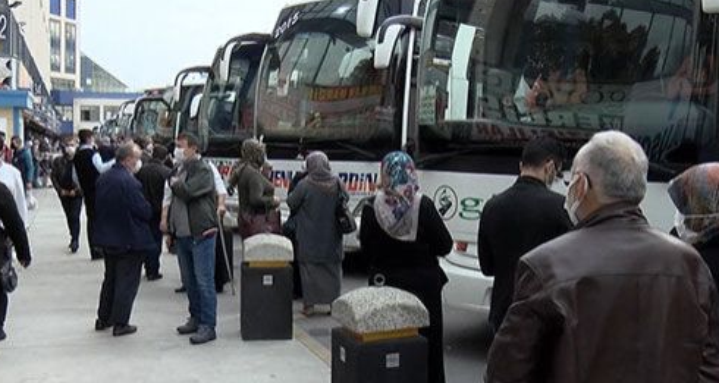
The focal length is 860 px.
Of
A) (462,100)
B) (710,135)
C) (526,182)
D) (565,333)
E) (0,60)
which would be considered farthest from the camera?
(0,60)

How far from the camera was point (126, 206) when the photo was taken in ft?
25.9

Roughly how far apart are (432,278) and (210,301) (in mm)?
2974

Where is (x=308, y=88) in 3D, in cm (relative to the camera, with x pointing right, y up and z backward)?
(-71, 144, -1213)

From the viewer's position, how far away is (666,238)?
2.58 metres

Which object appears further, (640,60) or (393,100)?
(393,100)

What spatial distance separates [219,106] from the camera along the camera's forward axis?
1632 centimetres

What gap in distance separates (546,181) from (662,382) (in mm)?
2558

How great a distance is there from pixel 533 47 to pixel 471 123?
789mm

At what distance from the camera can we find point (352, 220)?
353 inches

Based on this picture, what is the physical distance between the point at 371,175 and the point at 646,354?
829 cm

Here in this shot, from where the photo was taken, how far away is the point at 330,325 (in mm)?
8817

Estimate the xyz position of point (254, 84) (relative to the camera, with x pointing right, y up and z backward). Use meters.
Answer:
(-1.91, 1.96, -15.85)

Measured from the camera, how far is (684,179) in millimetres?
2914

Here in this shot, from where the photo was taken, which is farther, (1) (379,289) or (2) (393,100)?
(2) (393,100)

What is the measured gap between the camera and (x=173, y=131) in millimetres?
23466

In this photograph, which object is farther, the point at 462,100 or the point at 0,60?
the point at 0,60

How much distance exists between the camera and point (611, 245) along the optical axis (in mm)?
2513

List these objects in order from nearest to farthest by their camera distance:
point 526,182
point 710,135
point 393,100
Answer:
point 526,182
point 710,135
point 393,100

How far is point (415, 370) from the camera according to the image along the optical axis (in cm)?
516

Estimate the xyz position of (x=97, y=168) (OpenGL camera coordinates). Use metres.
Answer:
(-3.65, 0.33, -12.23)

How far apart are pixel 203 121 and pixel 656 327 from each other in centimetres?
1470

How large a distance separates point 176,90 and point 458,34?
15.8 m
